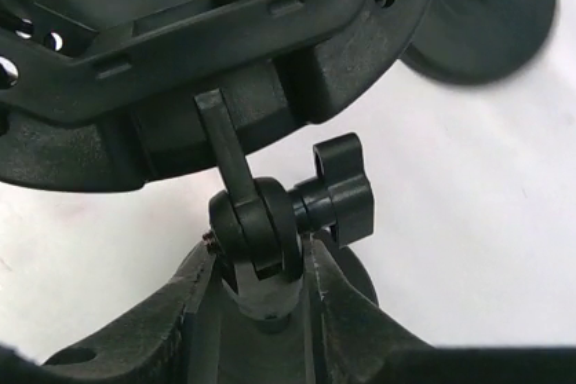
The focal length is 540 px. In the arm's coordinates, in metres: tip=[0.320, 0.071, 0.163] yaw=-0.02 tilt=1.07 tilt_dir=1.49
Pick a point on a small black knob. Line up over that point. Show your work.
Small black knob: pixel (335, 200)
Spot straight below the gripper: (264, 254)
Error right in the image ≈ 0.013 m
Error up in the image ≈ 0.009 m
Image right, in the arm's axes = (cos(yaw), sin(yaw)) = (cos(-0.02), sin(-0.02)) = (1.000, -0.020)
Image up, in the arm's axes = (-sin(yaw), cos(yaw)) = (0.020, 1.000)
Move = error right · image right + error up · image up = 0.013 · (1.000, -0.020) + 0.009 · (0.020, 1.000) = (0.013, 0.009) m
Goal = tip + move = (0.320, 0.071) + (0.013, 0.009) = (0.333, 0.080) m
Length of the move = √(0.013² + 0.009²) = 0.016 m
Lined up before moving (within 0.02 m)? 0.016 < 0.02, so yes
